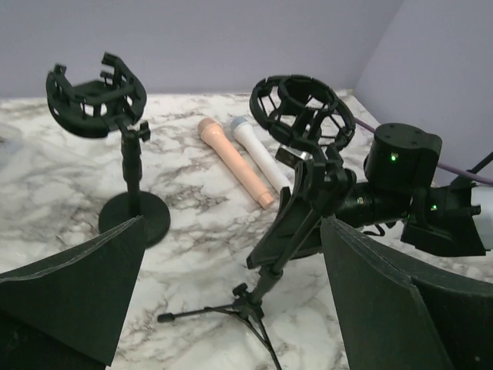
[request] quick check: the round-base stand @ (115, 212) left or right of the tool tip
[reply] left
